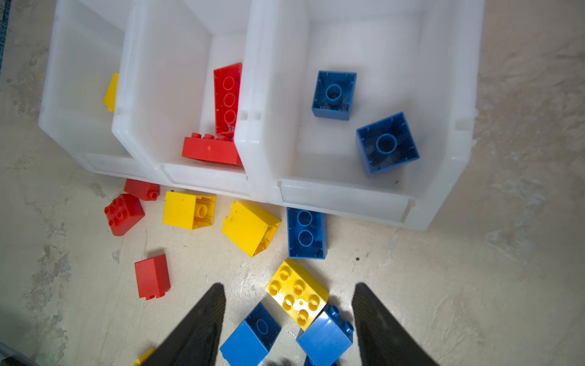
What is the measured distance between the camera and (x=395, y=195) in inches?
5.51

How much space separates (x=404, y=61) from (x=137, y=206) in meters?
0.33

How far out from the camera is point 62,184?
1.052 ft

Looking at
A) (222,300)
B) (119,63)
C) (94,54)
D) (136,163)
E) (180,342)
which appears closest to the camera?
(180,342)

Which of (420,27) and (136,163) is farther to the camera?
(136,163)

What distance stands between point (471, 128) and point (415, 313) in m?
0.14

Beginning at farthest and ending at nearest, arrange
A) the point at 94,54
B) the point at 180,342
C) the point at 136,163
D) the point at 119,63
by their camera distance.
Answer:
the point at 119,63 > the point at 94,54 > the point at 136,163 > the point at 180,342

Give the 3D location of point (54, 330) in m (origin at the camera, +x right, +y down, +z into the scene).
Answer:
(-0.348, 0.206, 0.304)

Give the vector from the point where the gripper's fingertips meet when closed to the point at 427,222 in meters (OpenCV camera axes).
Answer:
(0.091, -0.025, 0.041)

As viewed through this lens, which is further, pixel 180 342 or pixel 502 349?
pixel 502 349

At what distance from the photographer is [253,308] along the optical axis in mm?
213

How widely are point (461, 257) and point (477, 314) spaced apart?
0.04 meters

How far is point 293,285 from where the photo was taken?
0.18 m

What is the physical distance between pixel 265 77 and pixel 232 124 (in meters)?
0.08

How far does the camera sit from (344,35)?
0.640 feet

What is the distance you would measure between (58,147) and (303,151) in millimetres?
406

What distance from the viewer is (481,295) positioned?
157 millimetres

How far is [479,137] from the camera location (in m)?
0.16

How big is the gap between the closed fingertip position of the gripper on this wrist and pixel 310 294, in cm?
9.4

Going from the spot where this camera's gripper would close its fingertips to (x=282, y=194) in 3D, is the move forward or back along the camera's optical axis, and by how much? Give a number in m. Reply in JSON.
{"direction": "forward", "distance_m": 0.073}

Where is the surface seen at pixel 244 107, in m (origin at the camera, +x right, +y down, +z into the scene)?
(-0.030, -0.047, 0.138)

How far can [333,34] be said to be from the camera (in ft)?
0.65

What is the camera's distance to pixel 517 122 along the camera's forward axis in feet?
0.51

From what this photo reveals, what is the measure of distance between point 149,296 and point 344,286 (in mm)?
224

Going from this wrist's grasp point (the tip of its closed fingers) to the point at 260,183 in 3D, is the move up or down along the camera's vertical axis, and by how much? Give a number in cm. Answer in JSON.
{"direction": "up", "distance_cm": 4.9}

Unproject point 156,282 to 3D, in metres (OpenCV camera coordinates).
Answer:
(-0.152, 0.107, 0.235)

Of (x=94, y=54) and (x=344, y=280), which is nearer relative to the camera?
(x=344, y=280)
